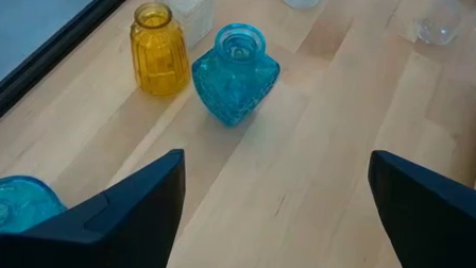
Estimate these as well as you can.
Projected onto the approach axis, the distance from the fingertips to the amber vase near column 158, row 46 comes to 25 centimeters.
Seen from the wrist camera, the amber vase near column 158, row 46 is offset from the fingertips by 10 centimeters left.
